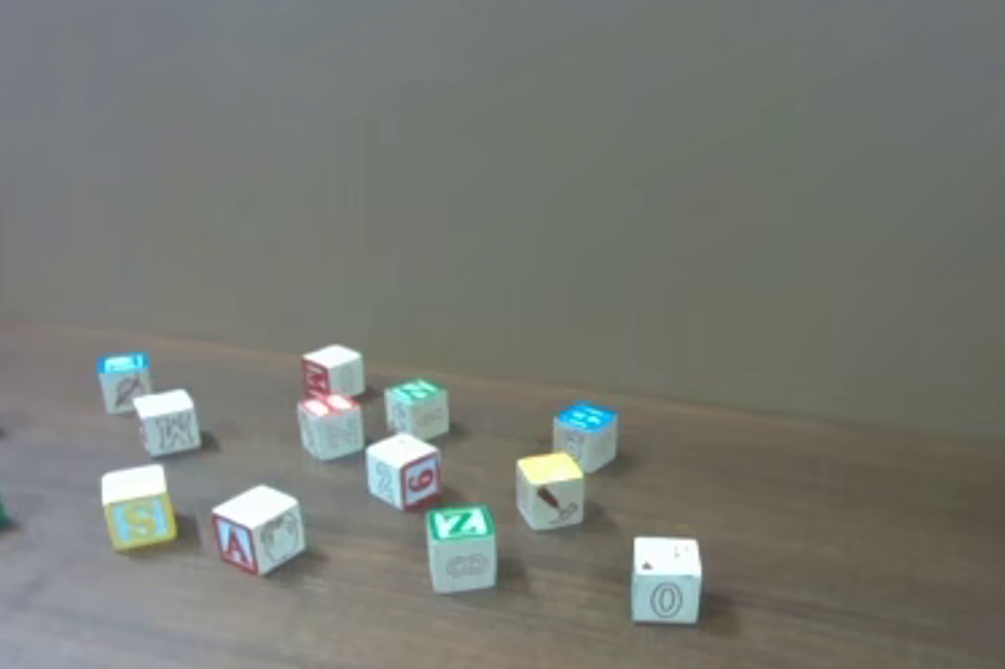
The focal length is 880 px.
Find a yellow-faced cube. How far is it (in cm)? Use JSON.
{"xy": [135, 490], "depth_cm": 44.0}
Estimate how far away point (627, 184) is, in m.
0.589
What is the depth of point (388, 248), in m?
0.649
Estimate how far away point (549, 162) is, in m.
0.595
